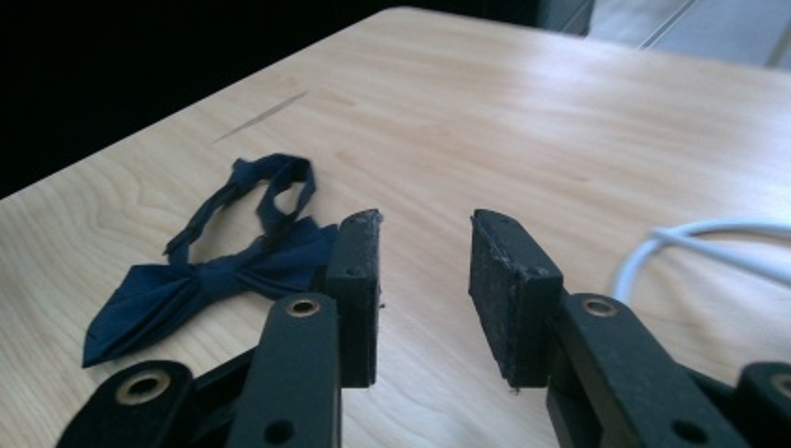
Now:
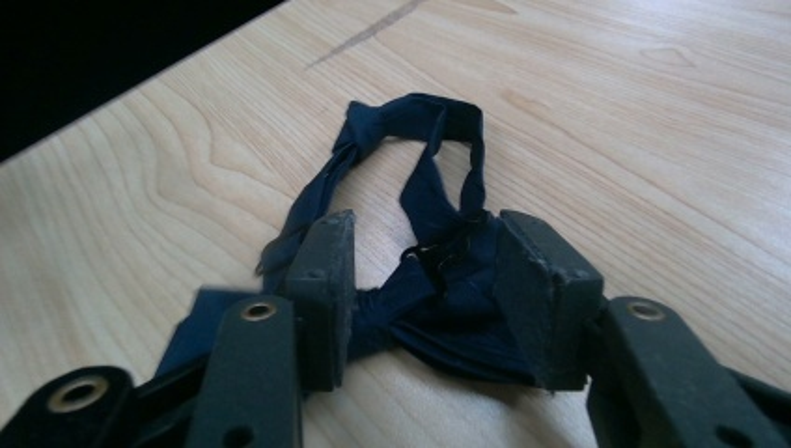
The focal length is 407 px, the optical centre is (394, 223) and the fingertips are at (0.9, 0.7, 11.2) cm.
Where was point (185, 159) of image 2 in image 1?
[119, 203]
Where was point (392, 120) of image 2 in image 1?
[263, 170]
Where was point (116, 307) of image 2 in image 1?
[64, 294]
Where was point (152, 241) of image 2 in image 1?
[91, 253]
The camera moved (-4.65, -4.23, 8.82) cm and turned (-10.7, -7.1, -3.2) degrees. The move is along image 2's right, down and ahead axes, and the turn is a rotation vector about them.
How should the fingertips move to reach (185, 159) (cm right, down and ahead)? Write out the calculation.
In image 1: (119, 203)
Lens distortion: small
Without the rotation = (119, 203) rotated by (10.7, 7.1, 3.2) degrees = (184, 116)
Disparity in y = 116 − 159 = -43 px
Pixels from centre = 116 − 223 = -107 px
Depth = (focal length × move down − pixels from centre × move ahead) / disparity = (407 × (-4.23) − (-107) × 8.82) / (-43) = (-1721.61 − (-943.74)) / (-43) = -777.87 / (-43) = 18.1 cm
Right of the camera = (x − centre x) × depth / focal length = (185 − 394) × 18.1 / 407 = -9.3 cm
Down from the camera = (y − centre y) × depth / focal length = (159 − 223) × 18.1 / 407 = -2.8 cm
Offset = (right, down, depth) − fingertips = (-9.3, -2.8, 18.1) − (0.9, 0.7, 11.2) = (-10.2, -3.5, 6.9) cm
Between the fingers? no
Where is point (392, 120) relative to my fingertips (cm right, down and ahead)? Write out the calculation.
In image 1: (263, 170)
Lens distortion: small
Without the rotation = (263, 170) rotated by (10.7, 7.1, 3.2) degrees = (318, 87)
Disparity in x = 318 − 392 = -74 px
Pixels from centre = 318 − 394 = -76 px
Depth = (focal length × move right − pixels from centre × move ahead) / disparity = (407 × (-4.65) − (-76) × 8.82) / (-74) = (-1892.55 − (-670.32)) / (-74) = -1222.23 / (-74) = 16.5 cm
Right of the camera = (x − centre x) × depth / focal length = (392 − 394) × 16.5 / 407 = -0.1 cm
Down from the camera = (y − centre y) × depth / focal length = (120 − 223) × 16.5 / 407 = -4.2 cm
Offset = (right, down, depth) − fingertips = (-0.1, -4.2, 16.5) − (0.9, 0.7, 11.2) = (-1.0, -4.9, 5.3) cm
Between the fingers? no
